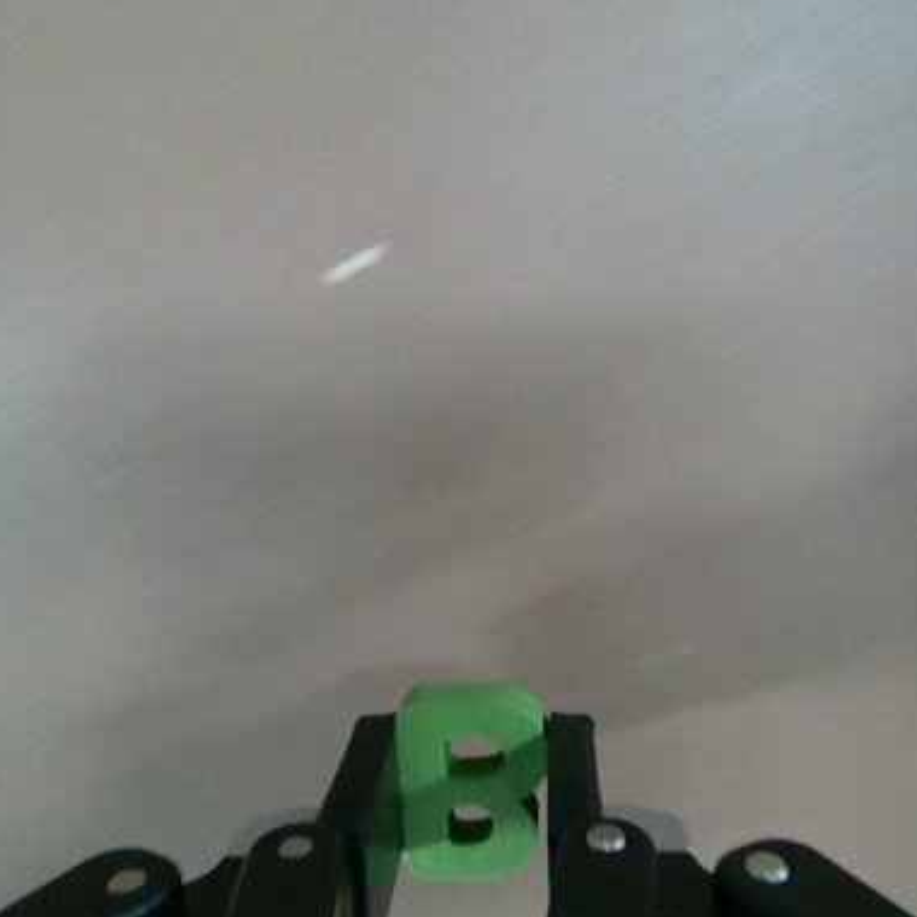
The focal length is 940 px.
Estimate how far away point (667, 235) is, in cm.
17.4
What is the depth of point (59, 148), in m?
0.172
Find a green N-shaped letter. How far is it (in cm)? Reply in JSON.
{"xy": [471, 831], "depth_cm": 15.1}
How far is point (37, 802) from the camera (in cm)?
19.4
